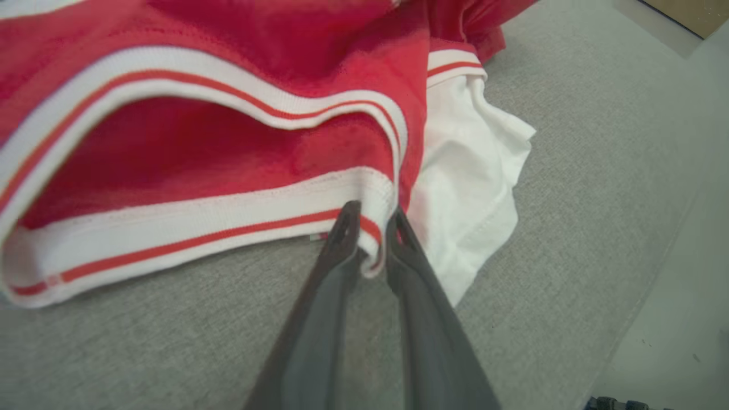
Question: distance camera the point at <59, 274>
Answer: 8.5 centimeters

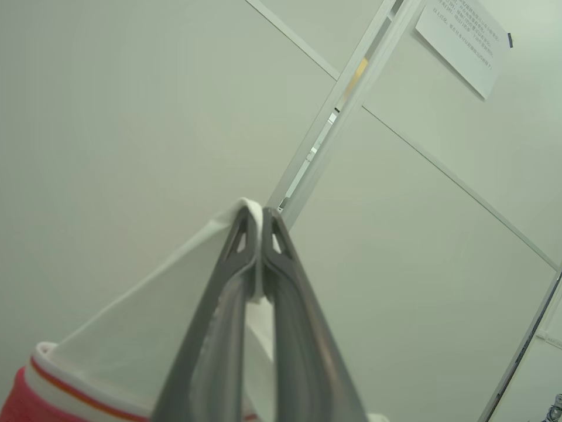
Question: distance camera the point at <378, 230>
Answer: 78.7 centimeters

